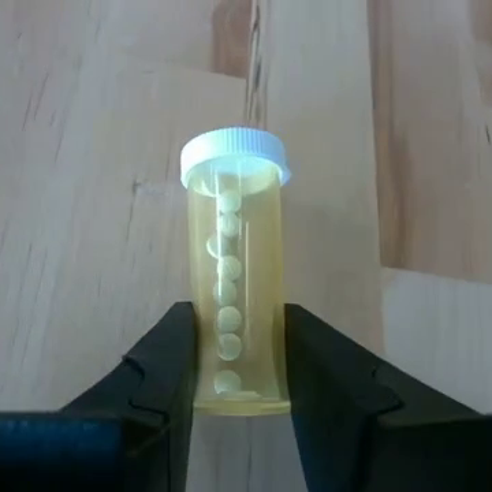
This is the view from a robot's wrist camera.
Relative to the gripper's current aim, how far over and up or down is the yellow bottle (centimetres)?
Getting the TCP in line with the yellow bottle takes 0.2 cm left and 1.4 cm up.
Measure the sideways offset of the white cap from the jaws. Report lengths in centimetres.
For the fingers to line up with the white cap, the hand should shift 0.4 cm left.
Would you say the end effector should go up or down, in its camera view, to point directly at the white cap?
To point right at the white cap, the image-frame shift for the gripper is up.
